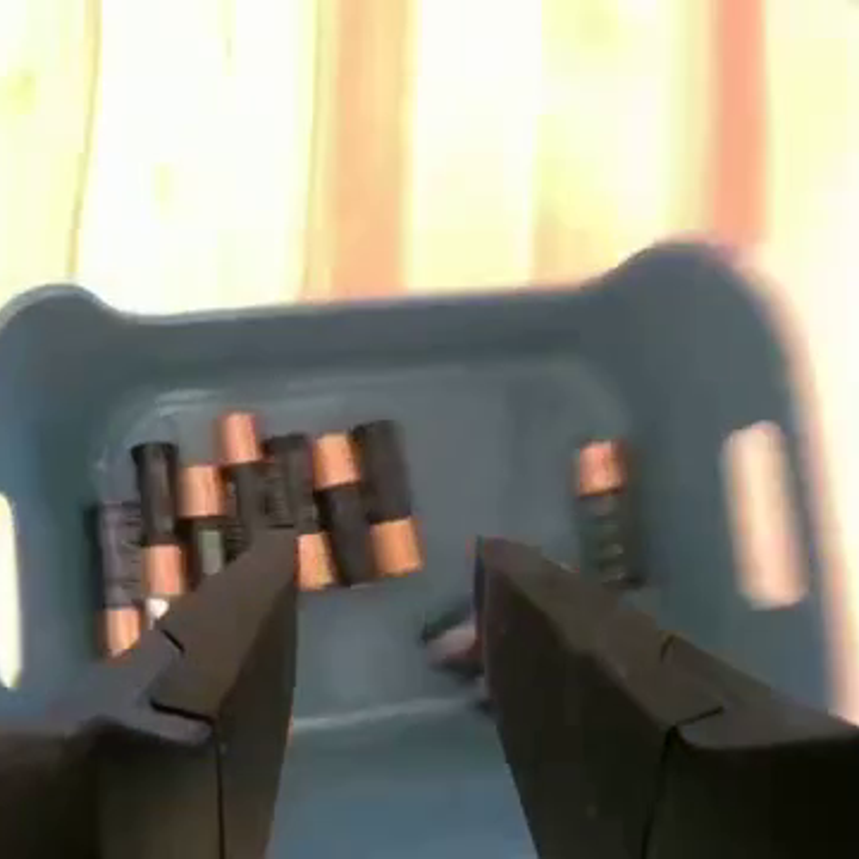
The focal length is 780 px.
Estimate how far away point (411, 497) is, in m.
0.246
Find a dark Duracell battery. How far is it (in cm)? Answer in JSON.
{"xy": [378, 442], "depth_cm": 24.0}
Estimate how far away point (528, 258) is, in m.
0.264
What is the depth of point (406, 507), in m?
0.240
